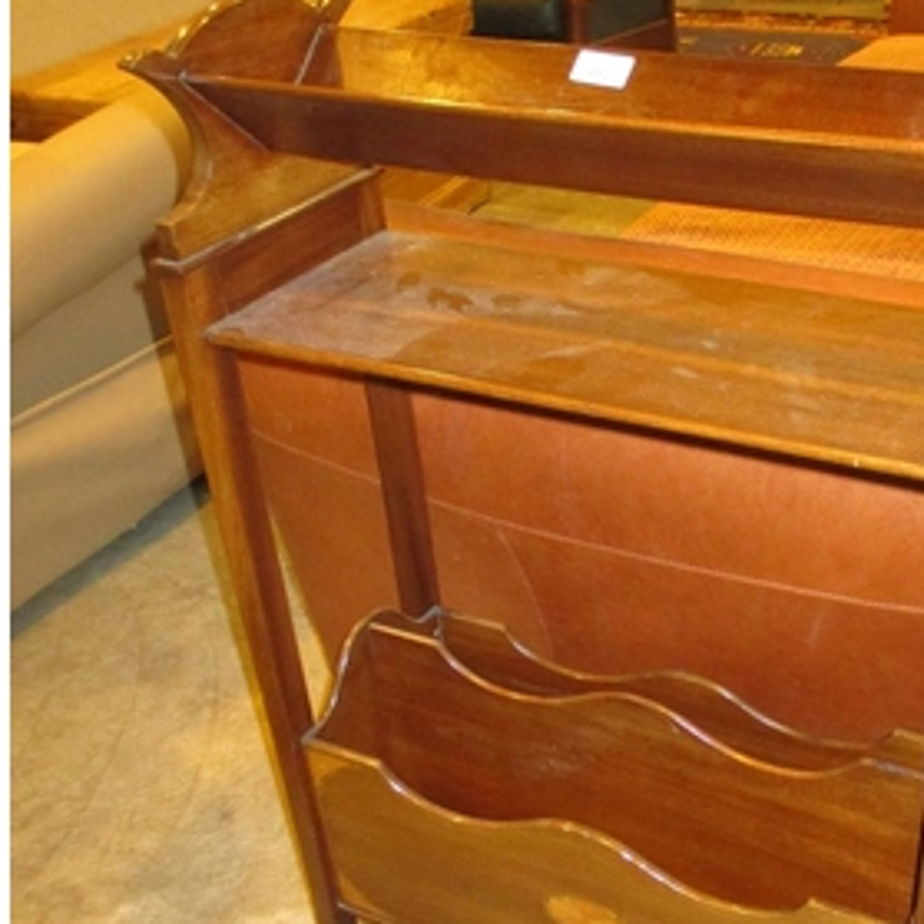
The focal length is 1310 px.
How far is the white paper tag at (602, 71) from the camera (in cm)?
93.0
